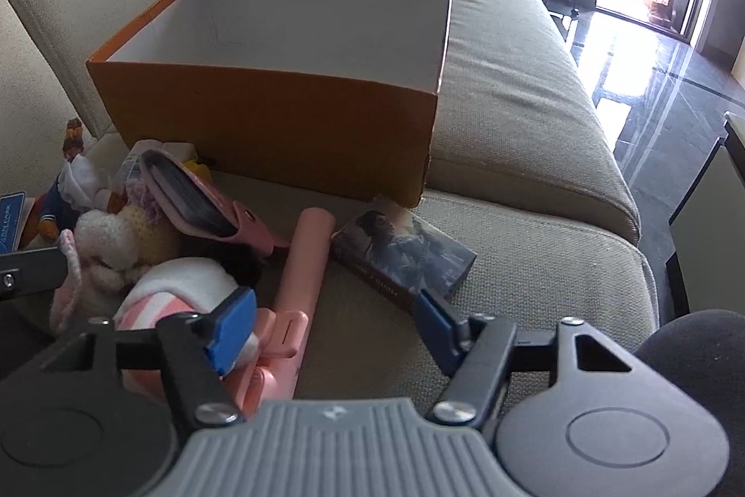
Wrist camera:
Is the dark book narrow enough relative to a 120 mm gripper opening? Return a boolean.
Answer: true
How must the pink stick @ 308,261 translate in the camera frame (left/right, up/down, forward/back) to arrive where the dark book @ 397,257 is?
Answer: right 57 mm, then up 2 mm, then forward 5 mm
